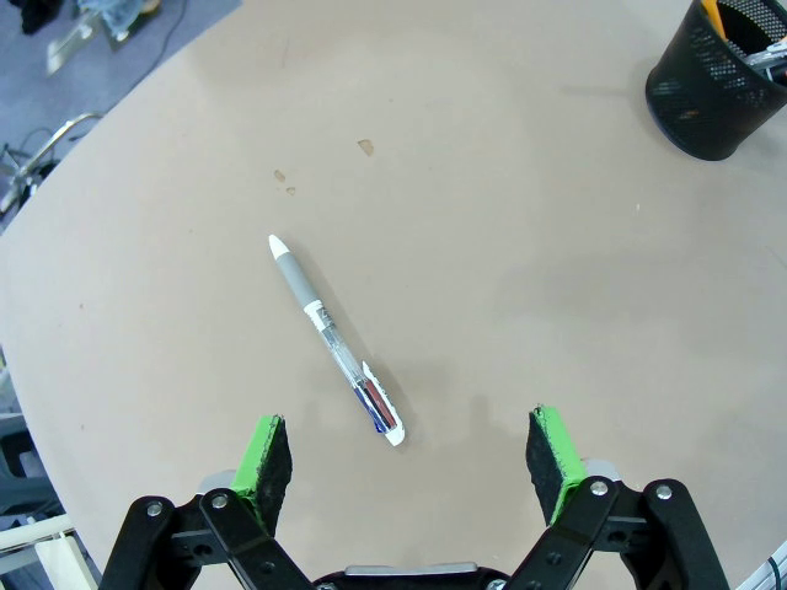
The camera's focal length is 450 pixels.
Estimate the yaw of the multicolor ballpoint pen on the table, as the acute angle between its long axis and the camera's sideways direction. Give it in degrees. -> 57
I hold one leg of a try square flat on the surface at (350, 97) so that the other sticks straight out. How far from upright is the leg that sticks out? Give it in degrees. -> 0
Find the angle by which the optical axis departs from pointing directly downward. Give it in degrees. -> 11
